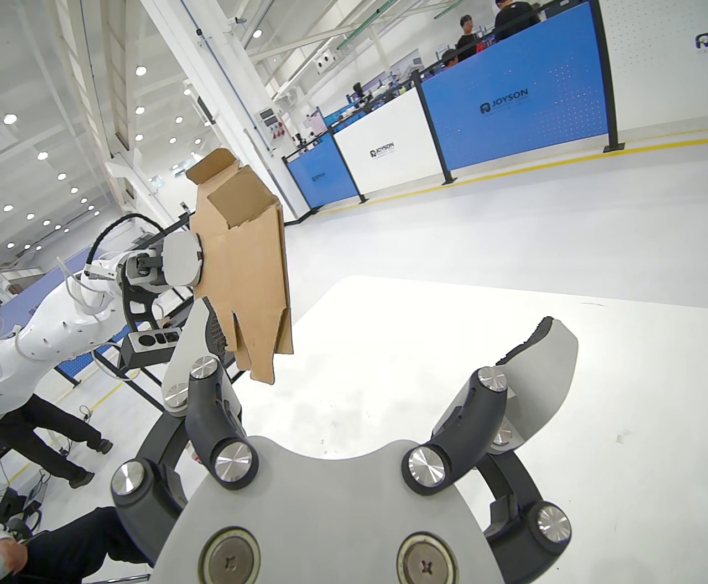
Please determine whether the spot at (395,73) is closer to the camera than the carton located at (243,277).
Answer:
No.
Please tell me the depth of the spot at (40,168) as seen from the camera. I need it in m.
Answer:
It's about 3.995 m away.
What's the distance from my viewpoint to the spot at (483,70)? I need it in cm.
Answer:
The camera is 206.0 cm from the spot at (483,70).
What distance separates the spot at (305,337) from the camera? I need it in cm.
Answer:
74.1 cm, roughly.
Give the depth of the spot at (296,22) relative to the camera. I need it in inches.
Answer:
166.5 in.
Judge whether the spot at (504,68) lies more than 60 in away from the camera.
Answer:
Yes.
